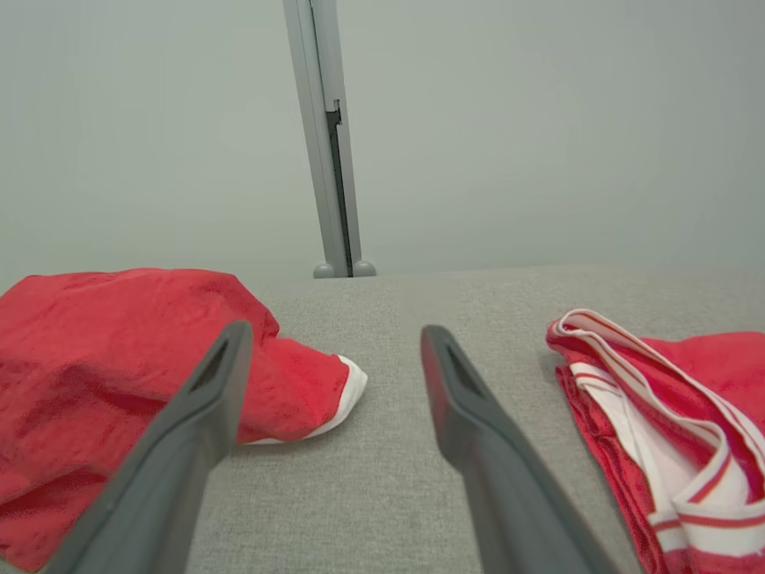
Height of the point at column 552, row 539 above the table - 14.6 cm
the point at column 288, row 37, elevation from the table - 20.1 cm
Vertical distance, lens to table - 20.7 cm
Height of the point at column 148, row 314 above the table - 9.5 cm
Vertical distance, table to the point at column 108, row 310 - 10.1 cm
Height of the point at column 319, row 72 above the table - 15.3 cm
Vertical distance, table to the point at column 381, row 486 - 0.0 cm
